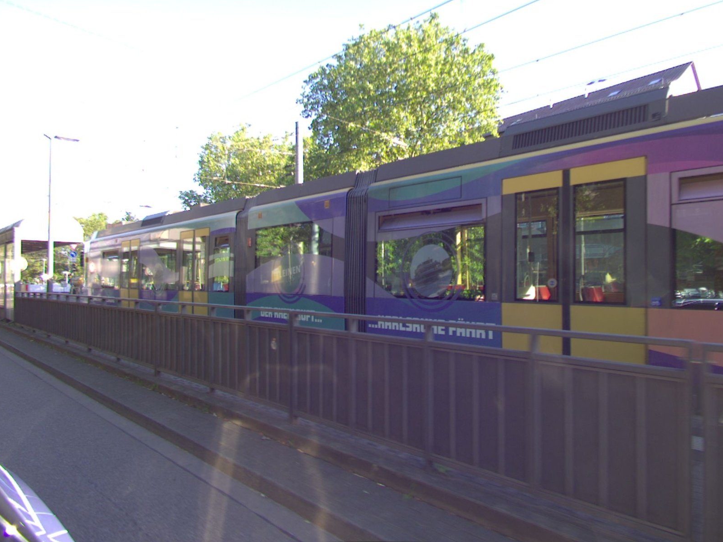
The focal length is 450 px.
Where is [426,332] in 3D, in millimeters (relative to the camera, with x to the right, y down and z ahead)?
(885, 800, 6055)

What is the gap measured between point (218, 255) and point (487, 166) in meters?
6.66

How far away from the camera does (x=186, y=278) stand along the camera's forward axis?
36.3 ft

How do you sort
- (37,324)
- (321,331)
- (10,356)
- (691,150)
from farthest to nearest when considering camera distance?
(37,324)
(10,356)
(321,331)
(691,150)

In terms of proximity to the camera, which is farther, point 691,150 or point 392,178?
point 392,178

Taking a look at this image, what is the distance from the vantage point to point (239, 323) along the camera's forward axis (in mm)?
9425

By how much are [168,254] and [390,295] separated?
757cm

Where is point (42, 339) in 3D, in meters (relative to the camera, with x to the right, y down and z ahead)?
(-6.59, 1.38, 9.64)

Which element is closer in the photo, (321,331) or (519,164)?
(519,164)

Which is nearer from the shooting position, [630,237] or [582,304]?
[630,237]

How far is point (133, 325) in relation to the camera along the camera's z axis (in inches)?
251

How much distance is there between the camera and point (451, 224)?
5.89 metres

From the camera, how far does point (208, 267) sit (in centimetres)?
1037

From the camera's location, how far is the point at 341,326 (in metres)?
7.34

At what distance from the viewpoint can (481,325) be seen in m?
5.45

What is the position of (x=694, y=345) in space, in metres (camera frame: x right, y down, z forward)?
(3.00, 0.65, 3.95)

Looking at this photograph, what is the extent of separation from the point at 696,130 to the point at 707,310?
160 cm

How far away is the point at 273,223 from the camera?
865 centimetres

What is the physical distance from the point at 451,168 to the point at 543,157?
1.23 m

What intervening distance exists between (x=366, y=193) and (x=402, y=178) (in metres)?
0.72

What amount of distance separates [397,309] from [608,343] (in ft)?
9.18

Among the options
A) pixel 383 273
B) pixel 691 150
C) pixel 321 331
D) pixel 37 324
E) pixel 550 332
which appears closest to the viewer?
pixel 691 150

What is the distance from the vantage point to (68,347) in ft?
27.5
